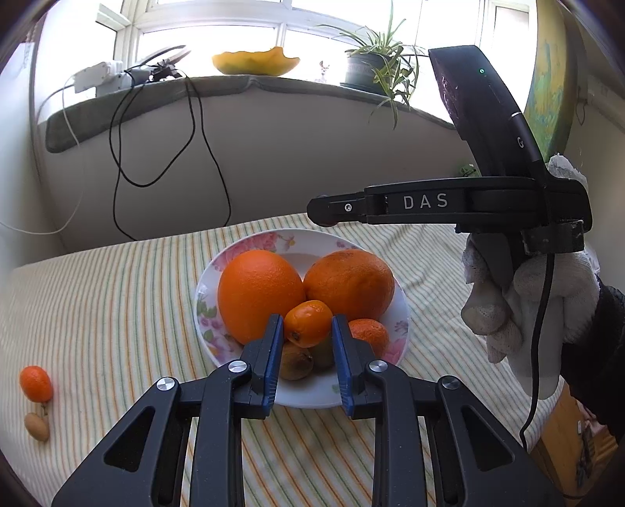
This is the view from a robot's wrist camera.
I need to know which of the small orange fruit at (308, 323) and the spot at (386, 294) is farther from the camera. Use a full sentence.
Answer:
Of the small orange fruit at (308, 323) and the spot at (386, 294), the one with the larger depth is the spot at (386, 294).
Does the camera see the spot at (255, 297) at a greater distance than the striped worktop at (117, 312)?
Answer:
No
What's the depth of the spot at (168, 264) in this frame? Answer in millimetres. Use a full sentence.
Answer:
From where the picture was taken, the spot at (168, 264) is about 227 mm away.
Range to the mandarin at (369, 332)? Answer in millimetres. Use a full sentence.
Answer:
The mandarin at (369, 332) appears at a camera distance of 138 mm.
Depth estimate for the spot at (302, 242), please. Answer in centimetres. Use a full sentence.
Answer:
Measured from the camera, the spot at (302, 242) is 24.7 cm away.
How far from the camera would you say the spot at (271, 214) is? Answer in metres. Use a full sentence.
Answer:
The camera sees the spot at (271, 214) at a depth of 0.535 m.
